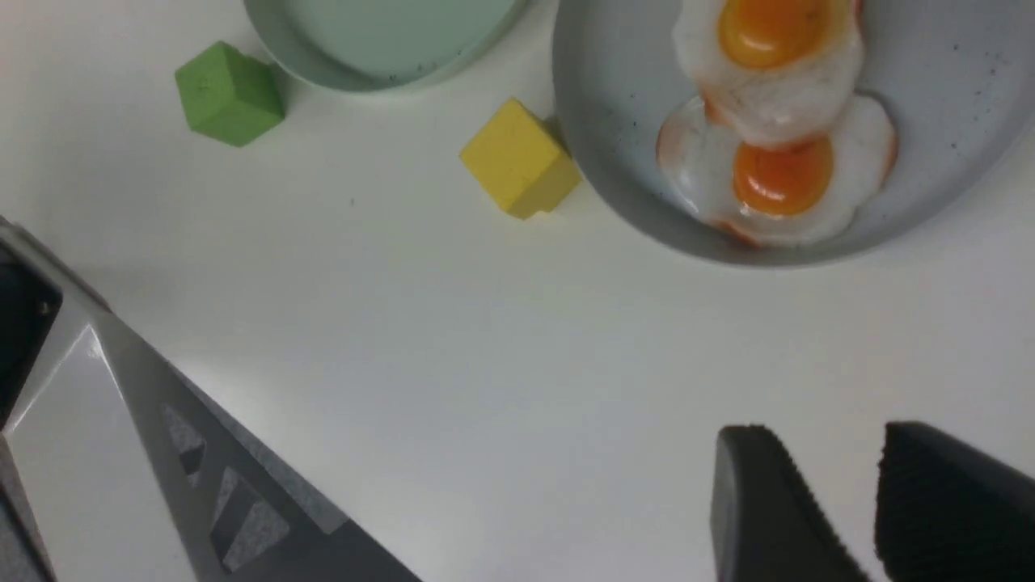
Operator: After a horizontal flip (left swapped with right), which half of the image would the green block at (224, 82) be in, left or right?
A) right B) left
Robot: A
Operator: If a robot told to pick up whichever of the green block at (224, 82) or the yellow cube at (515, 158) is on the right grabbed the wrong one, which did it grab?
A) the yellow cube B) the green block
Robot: B
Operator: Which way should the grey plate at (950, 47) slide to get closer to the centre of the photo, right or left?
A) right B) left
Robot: B
